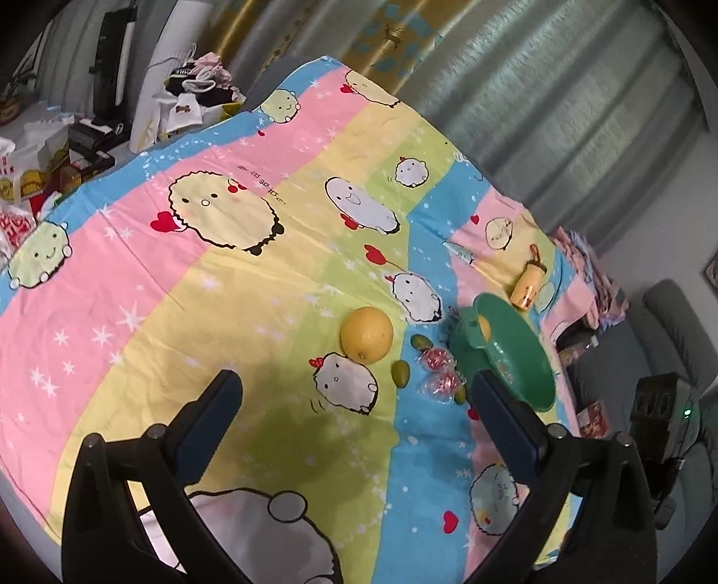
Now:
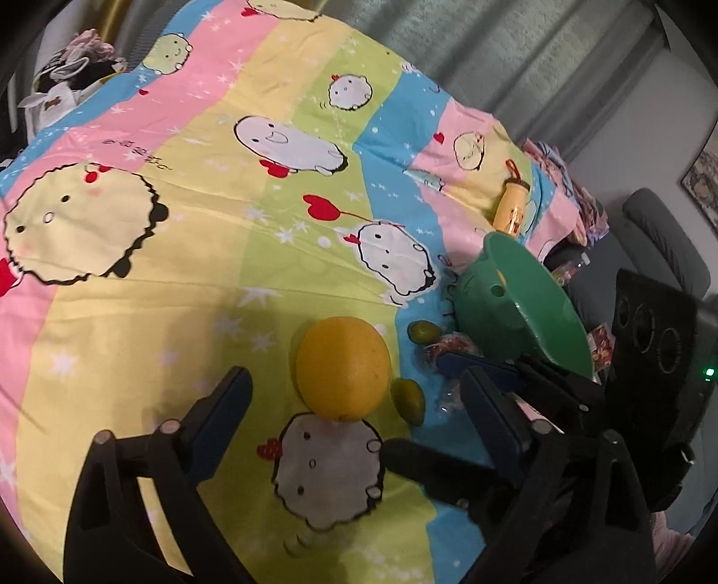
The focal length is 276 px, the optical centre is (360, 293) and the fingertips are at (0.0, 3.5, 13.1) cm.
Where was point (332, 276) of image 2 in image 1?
[372, 294]
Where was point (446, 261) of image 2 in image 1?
[454, 311]
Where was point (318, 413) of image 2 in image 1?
[347, 355]
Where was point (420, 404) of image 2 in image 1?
[406, 376]
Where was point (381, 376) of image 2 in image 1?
[383, 342]
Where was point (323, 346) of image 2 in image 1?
[356, 320]
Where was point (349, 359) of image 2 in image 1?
[366, 327]
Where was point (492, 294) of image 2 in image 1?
[468, 325]
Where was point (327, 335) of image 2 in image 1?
[359, 315]
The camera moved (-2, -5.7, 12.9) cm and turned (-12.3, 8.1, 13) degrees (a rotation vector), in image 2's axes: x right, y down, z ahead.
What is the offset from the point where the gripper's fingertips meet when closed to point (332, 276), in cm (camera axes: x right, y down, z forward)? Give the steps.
In image 1: (372, 294)
Lens distortion: small
Without the rotation = (372, 294) rotated by (12.3, -8.1, -13) degrees = (326, 236)
Shift in y = 236 - 276 = -40 px
Pixels from centre = 236 - 293 = -57 px
Depth = (focal length × move down - pixels from centre × move ahead) / shift = (276 × (-5.7) - (-57) × 12.9) / (-40) = (-1573.2 - (-735.3)) / (-40) = -837.9 / (-40) = 20.9 cm
Right of the camera = (x - centre x) × depth / focal length = (332 - 360) × 20.9 / 276 = -2.1 cm
Down from the camera = (y - centre y) × depth / focal length = (276 - 293) × 20.9 / 276 = -1.3 cm
Offset = (right, down, depth) - fingertips = (-2.1, -1.3, 20.9) - (0.0, 3.5, 13.1) = (-2.1, -4.8, 7.8) cm
Is that point where the fingertips would close? no
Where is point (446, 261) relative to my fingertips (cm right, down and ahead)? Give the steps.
In image 1: (454, 311)
Lens distortion: too large to triangulate
Depth ≈ 33.5 cm
Right of the camera ≈ 10.9 cm
Down from the camera ≈ -4.0 cm
Offset = (right, down, depth) - fingertips = (10.9, -4.0, 33.5) - (0.0, 3.5, 13.1) = (10.9, -7.5, 20.4) cm
Is that point where the fingertips would close? no
